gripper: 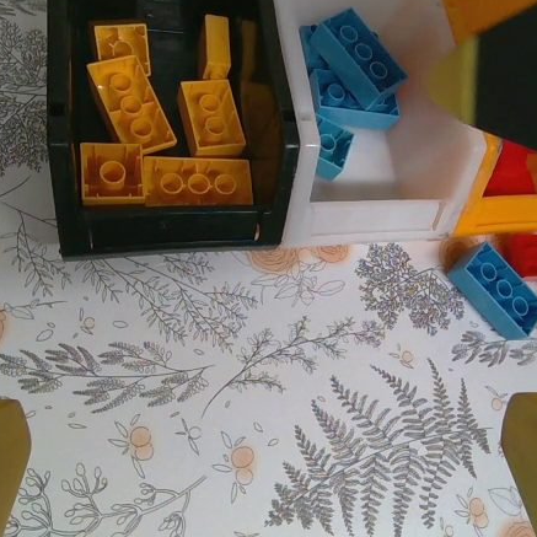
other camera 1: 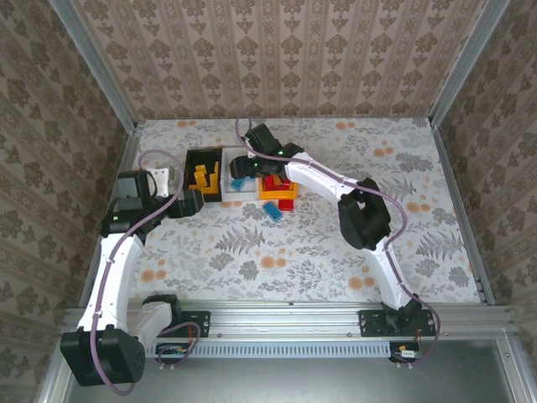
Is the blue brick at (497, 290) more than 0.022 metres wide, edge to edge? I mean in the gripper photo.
Yes.

